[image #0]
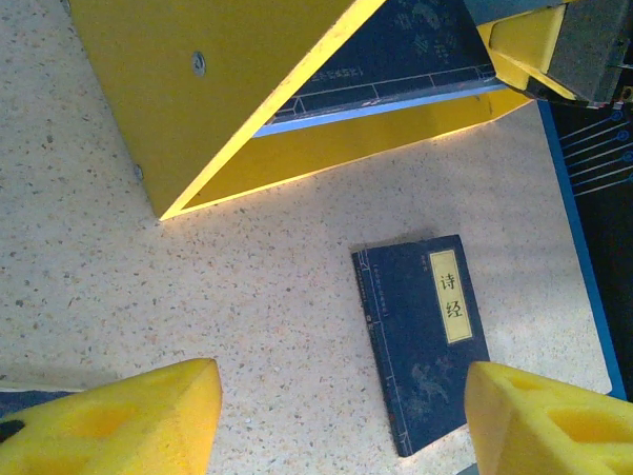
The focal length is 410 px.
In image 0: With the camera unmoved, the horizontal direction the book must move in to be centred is left.
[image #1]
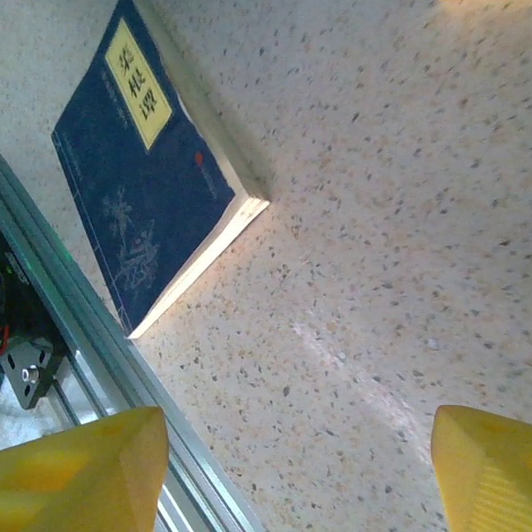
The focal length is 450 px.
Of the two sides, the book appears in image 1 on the left.
